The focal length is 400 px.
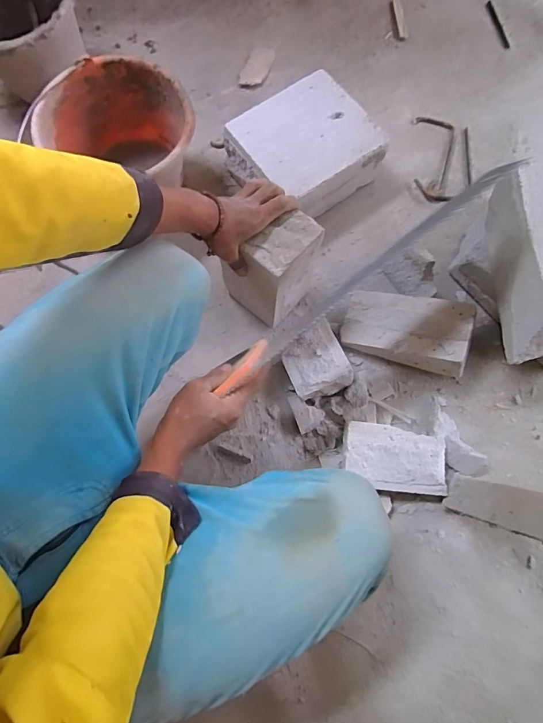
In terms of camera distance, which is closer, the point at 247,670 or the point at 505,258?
the point at 247,670

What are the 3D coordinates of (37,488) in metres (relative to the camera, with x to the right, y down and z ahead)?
(-0.228, 0.123, 0.393)

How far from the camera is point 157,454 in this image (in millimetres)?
438

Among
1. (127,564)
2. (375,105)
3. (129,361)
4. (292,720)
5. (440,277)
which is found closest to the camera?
(127,564)

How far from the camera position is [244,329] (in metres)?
0.714

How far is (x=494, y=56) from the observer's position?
2.895ft

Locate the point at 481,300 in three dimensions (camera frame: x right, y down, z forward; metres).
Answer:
(0.375, -0.108, 0.722)

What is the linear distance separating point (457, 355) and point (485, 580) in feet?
1.164

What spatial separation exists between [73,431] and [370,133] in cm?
67.0

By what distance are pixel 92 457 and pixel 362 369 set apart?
463mm

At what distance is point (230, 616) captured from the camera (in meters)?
0.342

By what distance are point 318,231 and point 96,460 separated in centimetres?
39.4

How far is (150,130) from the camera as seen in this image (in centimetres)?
75.5

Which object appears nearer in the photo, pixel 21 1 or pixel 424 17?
pixel 21 1

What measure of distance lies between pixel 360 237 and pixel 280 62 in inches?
16.95

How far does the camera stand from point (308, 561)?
36.4cm

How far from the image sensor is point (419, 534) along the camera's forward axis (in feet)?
2.113

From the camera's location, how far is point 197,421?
0.464 meters

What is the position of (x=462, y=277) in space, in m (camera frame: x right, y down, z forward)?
(0.344, -0.151, 0.728)

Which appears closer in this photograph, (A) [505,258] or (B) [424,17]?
(A) [505,258]

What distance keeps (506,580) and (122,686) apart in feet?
1.961

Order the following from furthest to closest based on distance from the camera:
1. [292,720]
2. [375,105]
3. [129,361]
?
1. [375,105]
2. [292,720]
3. [129,361]

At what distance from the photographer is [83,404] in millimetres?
406
